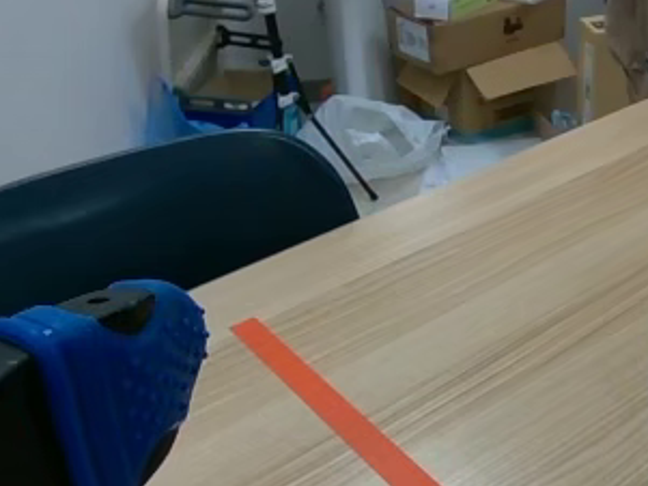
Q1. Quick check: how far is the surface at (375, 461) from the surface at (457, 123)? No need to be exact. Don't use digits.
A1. Eight feet

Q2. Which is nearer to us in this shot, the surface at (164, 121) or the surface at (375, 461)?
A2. The surface at (375, 461)

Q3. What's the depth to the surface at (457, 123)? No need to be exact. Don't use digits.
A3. Nine feet

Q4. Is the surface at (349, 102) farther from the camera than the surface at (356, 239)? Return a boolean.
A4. True

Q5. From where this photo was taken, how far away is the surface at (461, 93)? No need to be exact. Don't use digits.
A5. Nine feet

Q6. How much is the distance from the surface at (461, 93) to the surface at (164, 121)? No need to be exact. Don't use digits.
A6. Three feet

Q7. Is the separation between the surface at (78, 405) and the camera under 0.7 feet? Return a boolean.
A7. True

